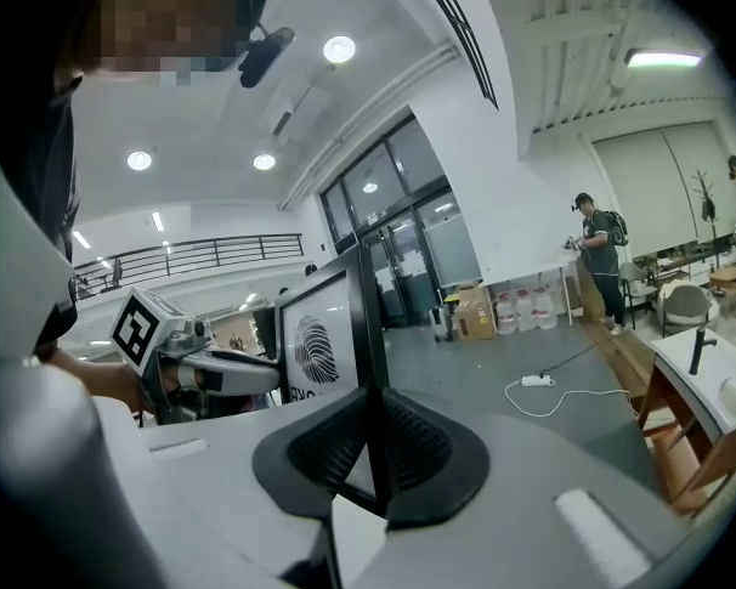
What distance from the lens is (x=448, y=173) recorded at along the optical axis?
2.666 meters

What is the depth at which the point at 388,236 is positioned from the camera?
4.078m

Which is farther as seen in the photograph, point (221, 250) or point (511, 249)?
point (221, 250)

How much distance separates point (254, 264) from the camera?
4.460 meters

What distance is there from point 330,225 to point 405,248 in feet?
8.543

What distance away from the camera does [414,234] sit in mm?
3678

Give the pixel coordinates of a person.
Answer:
(598, 261)

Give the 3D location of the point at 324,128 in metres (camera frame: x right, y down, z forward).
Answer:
(-1.112, -4.175, 3.622)

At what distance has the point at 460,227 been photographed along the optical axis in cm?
304.8

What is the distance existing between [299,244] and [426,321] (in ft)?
15.320

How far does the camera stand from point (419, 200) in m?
3.394

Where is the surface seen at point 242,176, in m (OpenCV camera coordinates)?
(-3.557, -3.315, 4.084)

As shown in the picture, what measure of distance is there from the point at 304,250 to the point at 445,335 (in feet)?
16.582

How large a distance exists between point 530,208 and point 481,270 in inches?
48.22

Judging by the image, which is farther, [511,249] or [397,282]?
[397,282]

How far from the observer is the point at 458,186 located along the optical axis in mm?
2623

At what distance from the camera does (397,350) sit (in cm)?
304.6

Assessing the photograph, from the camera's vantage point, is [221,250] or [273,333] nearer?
[273,333]
